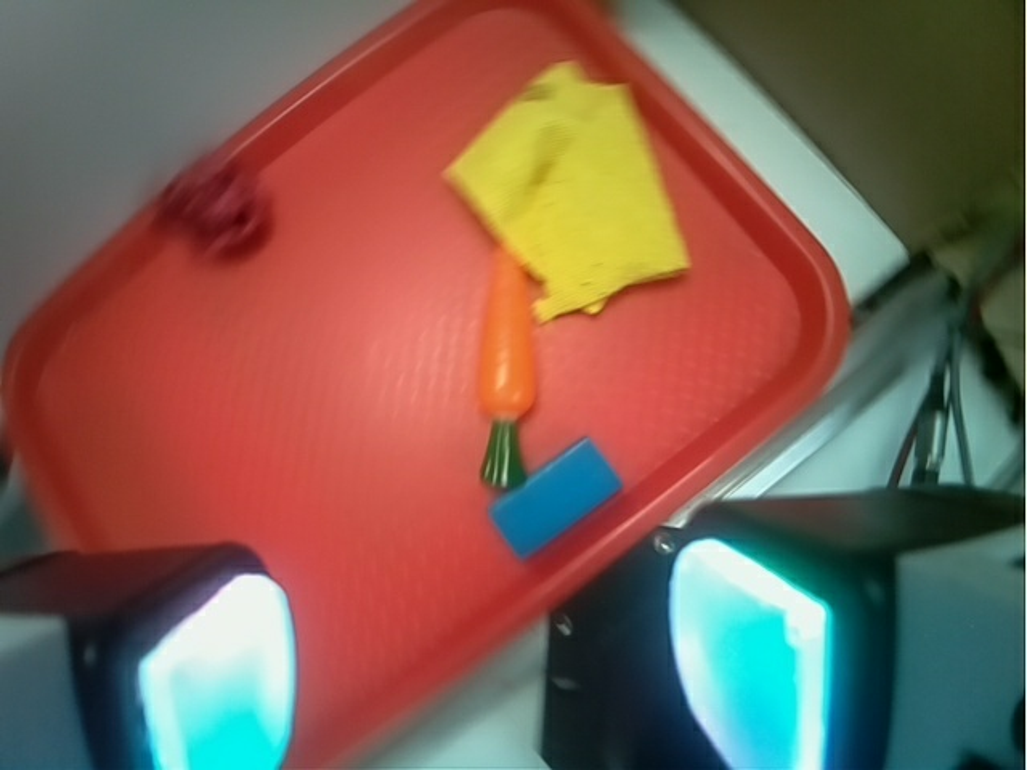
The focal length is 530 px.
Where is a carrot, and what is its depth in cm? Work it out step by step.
Position in the image: (504, 376)
Edges: (507, 254), (507, 486)
Span in pixels = 486 - 254 = 232 px
Real span ≈ 11.3 cm
Distance = focal length * real span / span in pixels = 530 * 11.3 / 232 = 25.8 cm
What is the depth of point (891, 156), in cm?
24.3
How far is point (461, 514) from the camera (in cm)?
26.3
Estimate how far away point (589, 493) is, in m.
0.248
